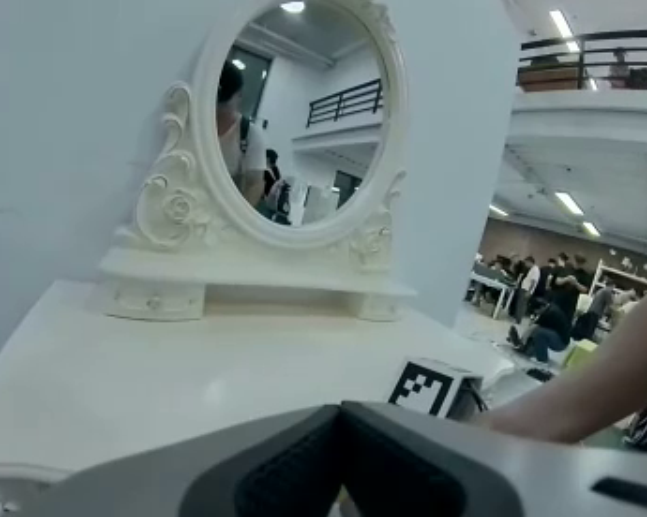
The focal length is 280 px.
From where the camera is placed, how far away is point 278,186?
2.163 ft

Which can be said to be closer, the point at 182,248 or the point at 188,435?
the point at 188,435

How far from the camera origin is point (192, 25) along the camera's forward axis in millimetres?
457

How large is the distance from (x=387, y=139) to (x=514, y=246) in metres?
5.480

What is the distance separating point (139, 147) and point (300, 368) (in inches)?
20.54

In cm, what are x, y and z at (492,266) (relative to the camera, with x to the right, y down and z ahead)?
(337.4, 16.0, 514.1)

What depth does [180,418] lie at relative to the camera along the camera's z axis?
27.1 cm

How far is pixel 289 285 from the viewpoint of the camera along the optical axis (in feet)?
1.866

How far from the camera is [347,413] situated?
96 mm

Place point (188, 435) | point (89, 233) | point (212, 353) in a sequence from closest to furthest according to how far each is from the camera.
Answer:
point (188, 435)
point (212, 353)
point (89, 233)

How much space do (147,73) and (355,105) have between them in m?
0.501

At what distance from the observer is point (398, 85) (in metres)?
0.683

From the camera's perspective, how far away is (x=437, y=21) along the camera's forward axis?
2.290 ft

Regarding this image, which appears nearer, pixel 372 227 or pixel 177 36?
pixel 177 36

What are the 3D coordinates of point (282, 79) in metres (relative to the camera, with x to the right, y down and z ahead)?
(-0.097, -0.414, 0.592)

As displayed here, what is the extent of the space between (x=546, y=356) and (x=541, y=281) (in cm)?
179.2

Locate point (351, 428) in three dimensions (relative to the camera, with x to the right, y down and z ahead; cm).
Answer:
(1.0, 6.1, 9.3)

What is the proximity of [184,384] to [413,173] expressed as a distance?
30.60 inches

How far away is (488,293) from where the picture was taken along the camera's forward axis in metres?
5.235

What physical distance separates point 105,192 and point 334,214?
529 millimetres

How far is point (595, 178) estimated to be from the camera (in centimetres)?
287.6

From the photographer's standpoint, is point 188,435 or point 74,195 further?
point 74,195

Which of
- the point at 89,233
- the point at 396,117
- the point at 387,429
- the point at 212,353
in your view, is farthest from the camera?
the point at 396,117
